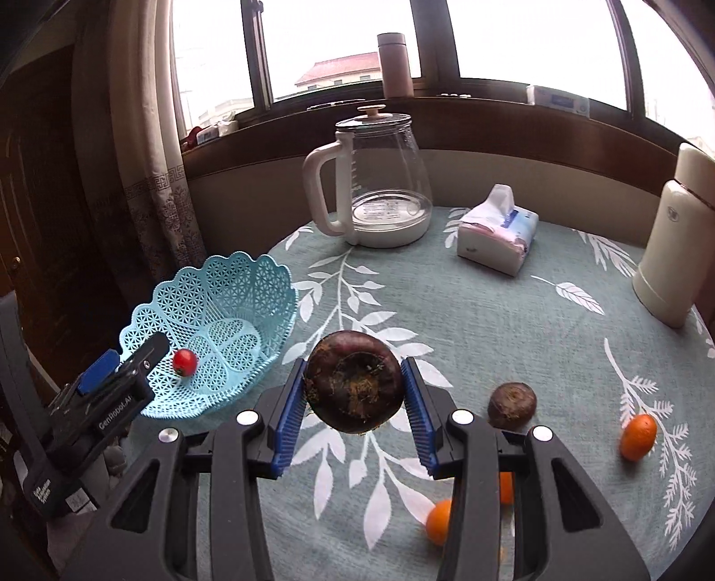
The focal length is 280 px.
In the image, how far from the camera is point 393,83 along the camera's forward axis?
445 mm

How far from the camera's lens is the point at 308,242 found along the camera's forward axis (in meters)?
0.430

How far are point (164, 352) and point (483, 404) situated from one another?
25.2cm

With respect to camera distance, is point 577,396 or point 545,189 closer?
point 577,396

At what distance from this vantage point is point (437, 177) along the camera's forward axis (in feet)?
1.733

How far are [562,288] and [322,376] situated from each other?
12.94 inches

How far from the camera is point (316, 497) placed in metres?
0.155

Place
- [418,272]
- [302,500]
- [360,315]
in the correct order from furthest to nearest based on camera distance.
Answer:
[418,272] > [360,315] > [302,500]

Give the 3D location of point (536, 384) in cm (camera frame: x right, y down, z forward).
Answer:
(16.1, 7.9, 19.5)

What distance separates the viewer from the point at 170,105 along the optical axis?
58.5 centimetres

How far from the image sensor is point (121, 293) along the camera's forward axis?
3.861 ft

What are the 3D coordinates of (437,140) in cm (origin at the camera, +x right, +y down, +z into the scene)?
(16.8, -31.8, 48.2)

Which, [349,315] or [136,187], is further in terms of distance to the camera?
[136,187]

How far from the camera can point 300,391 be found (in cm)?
10.0

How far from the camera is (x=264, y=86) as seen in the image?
636 millimetres

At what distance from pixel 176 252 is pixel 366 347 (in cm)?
95.5

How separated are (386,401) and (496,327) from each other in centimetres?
20.0

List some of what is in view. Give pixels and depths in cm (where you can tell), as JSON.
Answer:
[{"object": "tissue pack", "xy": [496, 242], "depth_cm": 30.7}, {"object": "leaf-patterned tablecloth", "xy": [469, 313], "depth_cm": 27.0}, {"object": "light blue lattice basket", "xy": [250, 286], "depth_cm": 30.9}, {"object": "cream thermos", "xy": [675, 242]}, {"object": "glass kettle", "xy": [380, 179]}, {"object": "small red tomato", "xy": [184, 362], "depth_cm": 23.2}]
